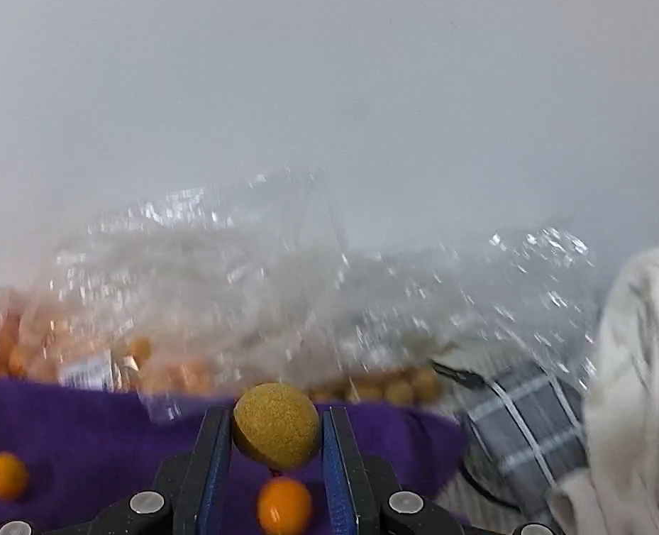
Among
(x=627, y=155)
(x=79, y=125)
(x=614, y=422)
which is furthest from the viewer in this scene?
(x=627, y=155)

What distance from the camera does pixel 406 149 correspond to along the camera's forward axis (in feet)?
1.091

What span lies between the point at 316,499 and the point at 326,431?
168mm

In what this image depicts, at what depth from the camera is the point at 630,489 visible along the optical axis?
179 millimetres

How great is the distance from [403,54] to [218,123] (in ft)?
0.490

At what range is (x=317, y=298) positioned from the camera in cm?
28.3

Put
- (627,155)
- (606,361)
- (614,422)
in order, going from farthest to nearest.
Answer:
(627,155) → (606,361) → (614,422)

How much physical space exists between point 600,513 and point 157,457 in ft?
0.932

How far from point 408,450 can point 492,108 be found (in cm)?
26.1

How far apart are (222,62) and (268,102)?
0.152 ft

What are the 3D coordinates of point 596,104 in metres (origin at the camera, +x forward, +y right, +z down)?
(0.315, 0.238, -0.147)

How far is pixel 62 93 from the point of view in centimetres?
28.8

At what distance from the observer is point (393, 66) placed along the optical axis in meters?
0.301

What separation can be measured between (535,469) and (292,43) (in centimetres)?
32.6

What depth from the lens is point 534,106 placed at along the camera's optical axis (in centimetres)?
31.7

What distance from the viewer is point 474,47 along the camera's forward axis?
0.295 meters

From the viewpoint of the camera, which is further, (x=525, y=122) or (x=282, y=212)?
(x=525, y=122)

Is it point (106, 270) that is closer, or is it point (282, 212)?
point (282, 212)

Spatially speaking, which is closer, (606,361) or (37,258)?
(606,361)

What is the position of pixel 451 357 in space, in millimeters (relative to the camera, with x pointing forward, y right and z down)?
(356, 105, 74)

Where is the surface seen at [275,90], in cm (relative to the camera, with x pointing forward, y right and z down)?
(30.6, -3.7, -13.2)

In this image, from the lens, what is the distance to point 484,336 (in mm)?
253

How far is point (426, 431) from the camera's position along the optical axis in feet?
0.886
